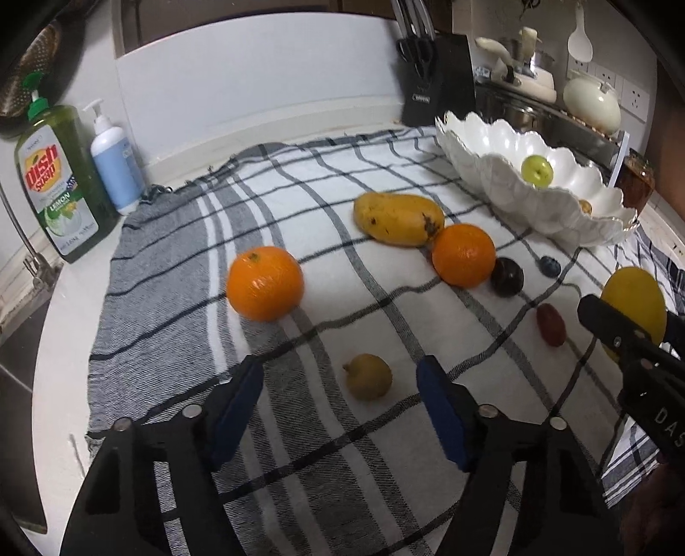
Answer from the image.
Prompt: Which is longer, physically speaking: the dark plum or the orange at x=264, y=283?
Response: orange

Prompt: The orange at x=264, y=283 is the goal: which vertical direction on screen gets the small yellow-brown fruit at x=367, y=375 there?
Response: up

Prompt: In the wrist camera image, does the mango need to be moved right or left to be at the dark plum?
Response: right

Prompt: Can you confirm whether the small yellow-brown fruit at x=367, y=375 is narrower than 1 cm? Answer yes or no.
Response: No.

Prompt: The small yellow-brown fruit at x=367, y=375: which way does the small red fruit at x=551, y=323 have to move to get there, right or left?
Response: left

